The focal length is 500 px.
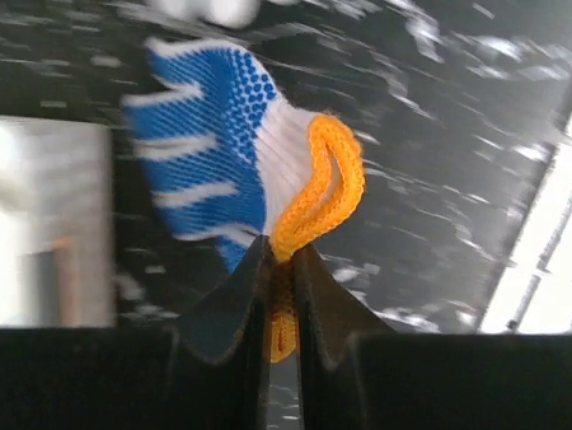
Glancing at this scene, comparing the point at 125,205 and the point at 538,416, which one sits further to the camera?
the point at 125,205

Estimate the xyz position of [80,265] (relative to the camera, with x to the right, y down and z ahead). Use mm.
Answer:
(-133, 32, 325)

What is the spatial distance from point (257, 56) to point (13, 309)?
241 millimetres

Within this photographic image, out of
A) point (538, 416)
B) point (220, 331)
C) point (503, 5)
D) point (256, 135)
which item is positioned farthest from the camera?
point (503, 5)

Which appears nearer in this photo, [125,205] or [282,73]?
[282,73]

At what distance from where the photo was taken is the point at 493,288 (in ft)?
0.927

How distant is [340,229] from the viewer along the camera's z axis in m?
0.295

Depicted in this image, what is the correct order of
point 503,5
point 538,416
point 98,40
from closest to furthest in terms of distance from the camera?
point 538,416 → point 503,5 → point 98,40

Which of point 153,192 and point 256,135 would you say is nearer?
point 256,135

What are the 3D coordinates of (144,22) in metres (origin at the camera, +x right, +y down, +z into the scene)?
(-0.084, -0.115, 0.289)

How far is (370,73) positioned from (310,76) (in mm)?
33

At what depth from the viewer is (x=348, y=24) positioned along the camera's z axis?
0.262 metres

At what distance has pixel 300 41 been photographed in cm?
27.1

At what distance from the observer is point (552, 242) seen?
0.879ft

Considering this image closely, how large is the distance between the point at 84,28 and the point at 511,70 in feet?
0.815

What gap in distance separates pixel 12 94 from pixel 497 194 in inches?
12.21

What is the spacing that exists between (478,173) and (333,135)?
167 mm

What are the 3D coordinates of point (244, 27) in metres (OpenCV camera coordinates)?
(-0.023, -0.106, 0.276)

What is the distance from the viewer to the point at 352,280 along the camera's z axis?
0.302 meters

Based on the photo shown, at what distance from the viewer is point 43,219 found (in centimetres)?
31.8

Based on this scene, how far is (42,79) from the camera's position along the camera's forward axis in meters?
0.317

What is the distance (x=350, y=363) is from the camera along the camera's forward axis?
39mm

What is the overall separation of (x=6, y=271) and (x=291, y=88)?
0.227 metres
